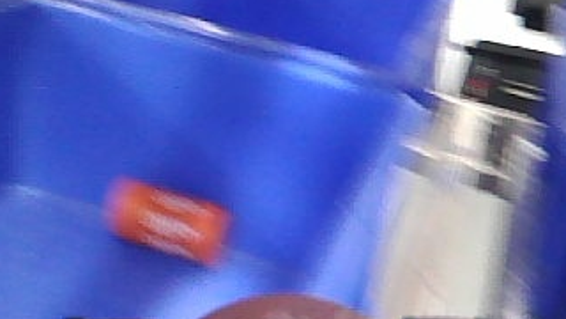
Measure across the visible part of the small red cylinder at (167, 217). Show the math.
True span ≈ 4.5 cm
Edges: (157, 251), (175, 192)
Span in the image = √((175 − 157)² + (251 − 192)²) = 62 px
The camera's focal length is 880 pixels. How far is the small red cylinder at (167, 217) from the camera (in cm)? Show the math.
Depth = focal length × true span / span in the image = 880 × 4.5 / 62 = 63.9 cm
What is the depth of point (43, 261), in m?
0.589
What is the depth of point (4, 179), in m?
0.651
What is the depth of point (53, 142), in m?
0.674
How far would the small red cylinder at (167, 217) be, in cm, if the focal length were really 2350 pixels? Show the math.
Depth = focal length × true span / span in the image = 2350 × 4.5 / 62 = 170.6 cm
